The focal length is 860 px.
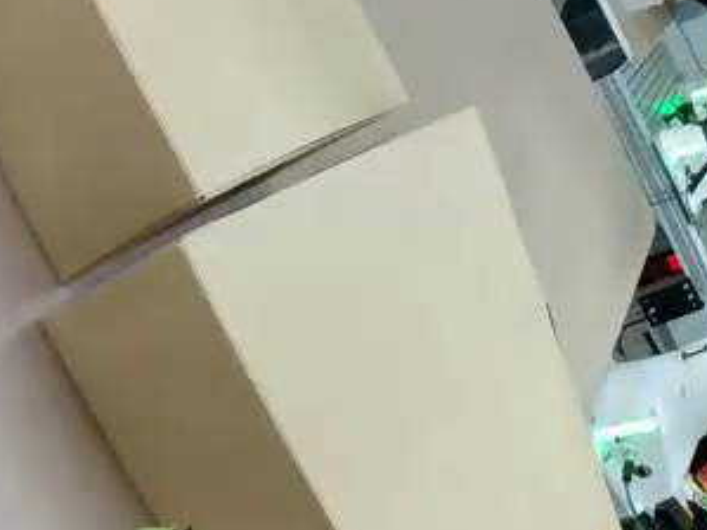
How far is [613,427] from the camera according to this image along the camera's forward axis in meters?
0.988

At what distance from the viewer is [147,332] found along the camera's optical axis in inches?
11.13

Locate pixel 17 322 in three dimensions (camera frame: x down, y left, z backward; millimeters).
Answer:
(20, 126, -305)

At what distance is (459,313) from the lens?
379 millimetres

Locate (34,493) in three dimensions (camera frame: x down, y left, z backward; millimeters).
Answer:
(80, 115, -286)

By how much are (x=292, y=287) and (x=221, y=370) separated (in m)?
0.041

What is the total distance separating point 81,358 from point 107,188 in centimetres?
6.4

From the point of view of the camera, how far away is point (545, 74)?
0.926m

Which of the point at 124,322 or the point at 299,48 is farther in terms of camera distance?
the point at 299,48

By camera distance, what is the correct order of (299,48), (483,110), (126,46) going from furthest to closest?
(483,110) → (299,48) → (126,46)

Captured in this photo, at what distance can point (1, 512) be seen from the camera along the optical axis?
0.893 ft

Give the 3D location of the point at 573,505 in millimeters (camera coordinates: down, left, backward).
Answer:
(121, -111, -414)

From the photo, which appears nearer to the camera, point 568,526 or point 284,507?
point 284,507

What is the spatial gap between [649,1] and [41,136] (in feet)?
6.806

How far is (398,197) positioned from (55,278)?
145 millimetres

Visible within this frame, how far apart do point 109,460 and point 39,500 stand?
0.036 meters

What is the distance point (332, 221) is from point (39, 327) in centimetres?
11.9

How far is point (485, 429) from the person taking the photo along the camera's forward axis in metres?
0.368

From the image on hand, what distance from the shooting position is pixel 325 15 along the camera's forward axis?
1.237 ft

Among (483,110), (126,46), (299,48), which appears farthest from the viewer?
(483,110)

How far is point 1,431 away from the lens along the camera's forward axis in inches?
11.21

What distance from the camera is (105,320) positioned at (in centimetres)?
29.2

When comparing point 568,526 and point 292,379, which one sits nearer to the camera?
point 292,379
